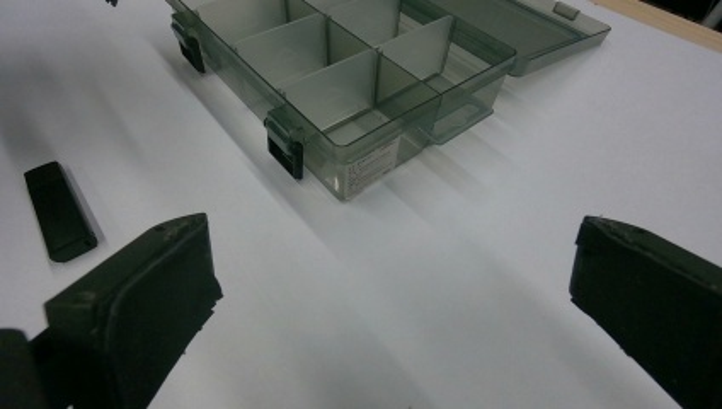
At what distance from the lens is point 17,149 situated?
0.679ft

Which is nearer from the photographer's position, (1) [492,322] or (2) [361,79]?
(1) [492,322]

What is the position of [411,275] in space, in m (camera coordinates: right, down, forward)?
(0.023, 0.033, 0.170)

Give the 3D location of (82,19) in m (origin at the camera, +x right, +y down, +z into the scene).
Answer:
(-0.218, -0.145, 0.288)

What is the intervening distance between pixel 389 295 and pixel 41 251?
16.2 centimetres

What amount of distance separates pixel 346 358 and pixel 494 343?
6.2cm

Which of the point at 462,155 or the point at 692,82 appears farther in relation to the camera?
the point at 692,82

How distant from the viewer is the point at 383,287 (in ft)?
0.545

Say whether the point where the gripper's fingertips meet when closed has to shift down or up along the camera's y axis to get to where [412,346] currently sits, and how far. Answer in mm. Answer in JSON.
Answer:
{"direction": "down", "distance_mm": 52}

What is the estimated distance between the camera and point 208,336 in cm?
15.1

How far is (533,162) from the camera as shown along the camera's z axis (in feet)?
0.704

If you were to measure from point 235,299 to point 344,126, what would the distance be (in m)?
0.118

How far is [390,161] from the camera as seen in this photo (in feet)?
0.634

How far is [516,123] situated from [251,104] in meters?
0.166

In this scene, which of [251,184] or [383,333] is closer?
[383,333]

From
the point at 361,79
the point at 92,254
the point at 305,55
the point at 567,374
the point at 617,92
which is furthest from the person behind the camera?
the point at 617,92

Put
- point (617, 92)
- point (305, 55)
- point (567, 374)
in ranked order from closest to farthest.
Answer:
point (567, 374)
point (305, 55)
point (617, 92)

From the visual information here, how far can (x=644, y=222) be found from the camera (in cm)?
19.2

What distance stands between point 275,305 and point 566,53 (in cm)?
27.5

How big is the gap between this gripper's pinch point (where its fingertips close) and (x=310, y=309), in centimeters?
6.8

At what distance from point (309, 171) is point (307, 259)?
0.054 m

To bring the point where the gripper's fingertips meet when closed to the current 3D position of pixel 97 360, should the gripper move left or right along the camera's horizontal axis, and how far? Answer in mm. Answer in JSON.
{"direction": "left", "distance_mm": 48}

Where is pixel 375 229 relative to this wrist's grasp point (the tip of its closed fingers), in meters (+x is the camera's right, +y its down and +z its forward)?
(-0.001, 0.006, 0.072)

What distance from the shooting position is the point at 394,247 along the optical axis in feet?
0.586

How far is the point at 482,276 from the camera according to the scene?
171 millimetres

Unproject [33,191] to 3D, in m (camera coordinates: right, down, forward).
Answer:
(-0.160, -0.006, 0.180)

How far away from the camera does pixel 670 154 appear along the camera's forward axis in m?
0.223
